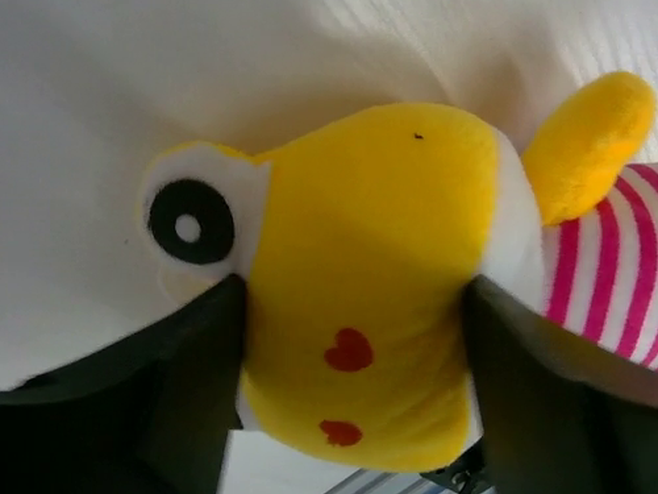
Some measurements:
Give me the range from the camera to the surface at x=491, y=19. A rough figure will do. Around 15 centimeters.
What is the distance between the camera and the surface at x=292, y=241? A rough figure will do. Around 13 centimeters.
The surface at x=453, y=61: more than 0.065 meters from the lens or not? Yes.
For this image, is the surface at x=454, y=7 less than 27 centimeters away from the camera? Yes.
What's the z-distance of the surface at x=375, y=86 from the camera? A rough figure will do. Around 15 centimeters.
